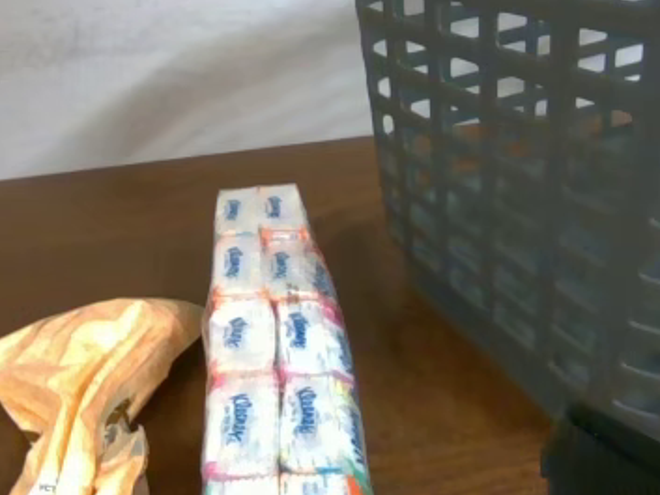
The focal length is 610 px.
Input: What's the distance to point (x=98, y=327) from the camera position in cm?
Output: 31.7 centimetres.
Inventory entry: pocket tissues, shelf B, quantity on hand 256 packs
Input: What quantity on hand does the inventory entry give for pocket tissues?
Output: 256 packs
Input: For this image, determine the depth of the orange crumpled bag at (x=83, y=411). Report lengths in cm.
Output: 26.9 centimetres.
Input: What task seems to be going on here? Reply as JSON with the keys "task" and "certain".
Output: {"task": "possibly picking up items from the table and putting them in the basket", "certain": false}
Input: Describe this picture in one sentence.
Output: A crumpled orange-tan plastic bag, a double row of wrapped Kleenex tissue packs and a dark grey plastic basket with holes in its sides are on a brown wooden surface, with a pale backdrop behind.
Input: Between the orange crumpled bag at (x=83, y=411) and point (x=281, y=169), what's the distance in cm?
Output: 35.4 centimetres.
